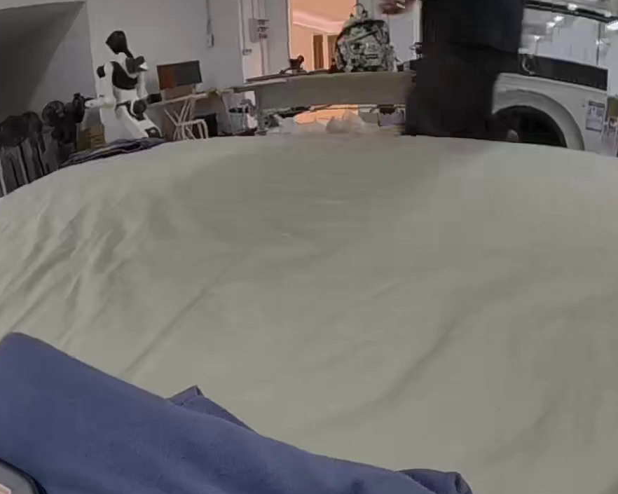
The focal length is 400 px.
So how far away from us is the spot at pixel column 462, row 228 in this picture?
351 millimeters

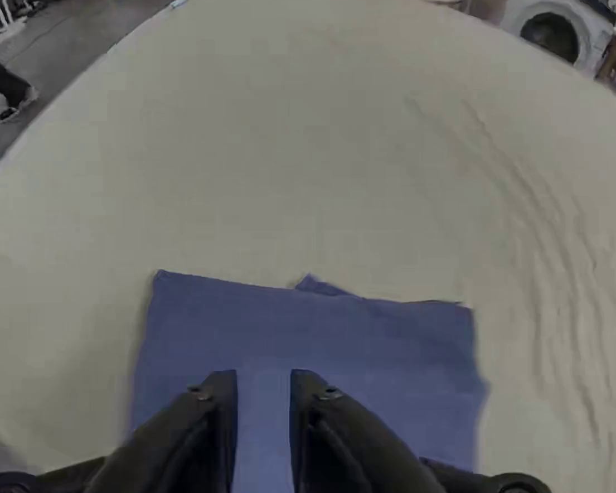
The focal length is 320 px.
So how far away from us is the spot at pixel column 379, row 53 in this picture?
461 millimeters

